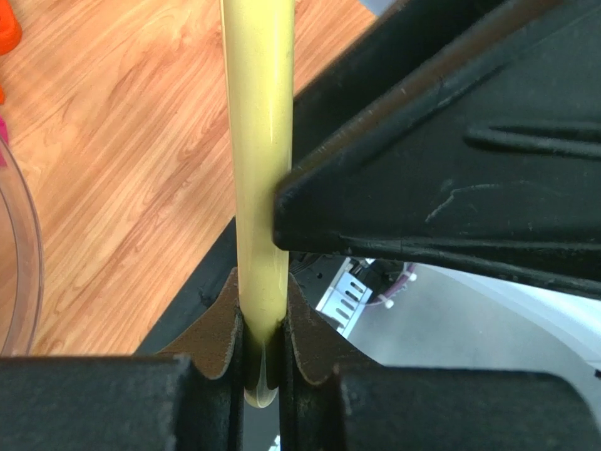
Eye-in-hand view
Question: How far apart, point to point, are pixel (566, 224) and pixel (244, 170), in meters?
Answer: 0.057

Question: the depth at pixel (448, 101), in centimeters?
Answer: 6.4

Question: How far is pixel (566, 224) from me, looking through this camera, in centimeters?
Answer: 7.3

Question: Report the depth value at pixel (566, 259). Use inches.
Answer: 3.0

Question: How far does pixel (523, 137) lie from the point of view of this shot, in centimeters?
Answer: 6.6

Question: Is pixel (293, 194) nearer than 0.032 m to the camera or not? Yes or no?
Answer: No

